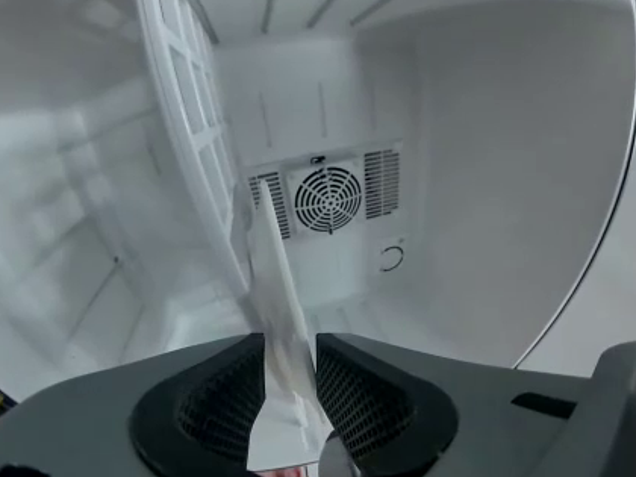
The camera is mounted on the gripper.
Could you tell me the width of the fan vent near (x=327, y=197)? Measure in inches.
3.3 inches
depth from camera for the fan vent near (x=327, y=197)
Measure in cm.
26.1 centimeters
